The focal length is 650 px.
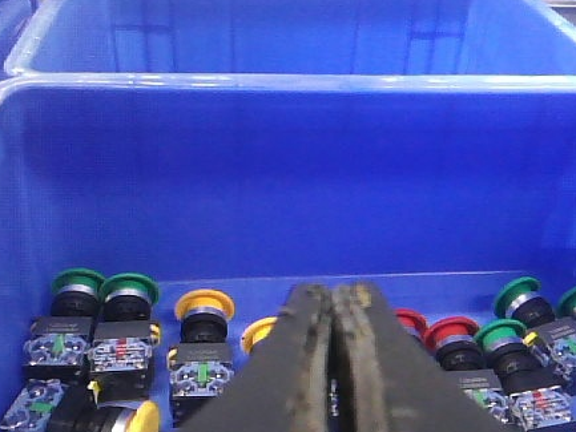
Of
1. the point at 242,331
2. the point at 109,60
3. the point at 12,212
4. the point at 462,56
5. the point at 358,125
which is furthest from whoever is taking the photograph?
the point at 462,56

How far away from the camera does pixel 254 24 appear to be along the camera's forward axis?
689 millimetres

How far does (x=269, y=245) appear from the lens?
1.547 feet

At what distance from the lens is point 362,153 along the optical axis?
433mm

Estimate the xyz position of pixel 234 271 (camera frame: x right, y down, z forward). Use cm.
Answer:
(-3.8, 4.0, 48.3)

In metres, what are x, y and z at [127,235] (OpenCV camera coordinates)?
(-0.109, 0.013, 0.456)

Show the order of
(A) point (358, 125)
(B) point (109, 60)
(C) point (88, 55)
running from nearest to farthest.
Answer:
(A) point (358, 125) < (C) point (88, 55) < (B) point (109, 60)

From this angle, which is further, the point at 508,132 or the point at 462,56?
the point at 462,56

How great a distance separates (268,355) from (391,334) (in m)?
0.018

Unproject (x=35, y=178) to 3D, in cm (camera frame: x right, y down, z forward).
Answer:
(-15.4, -2.3, 41.3)

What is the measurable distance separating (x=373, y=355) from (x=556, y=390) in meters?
0.344

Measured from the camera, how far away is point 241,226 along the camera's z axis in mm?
460

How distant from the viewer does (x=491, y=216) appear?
0.476 meters

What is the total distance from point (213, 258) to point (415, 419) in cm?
40.9

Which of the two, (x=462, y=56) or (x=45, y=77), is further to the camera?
(x=462, y=56)

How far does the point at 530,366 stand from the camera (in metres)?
0.402

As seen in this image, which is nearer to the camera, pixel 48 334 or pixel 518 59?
pixel 48 334

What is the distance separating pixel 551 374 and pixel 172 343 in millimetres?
238

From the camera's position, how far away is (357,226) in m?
0.468

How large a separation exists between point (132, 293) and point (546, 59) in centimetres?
38.4

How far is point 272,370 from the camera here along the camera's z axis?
86mm

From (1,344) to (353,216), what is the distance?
230mm

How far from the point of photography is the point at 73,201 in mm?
434
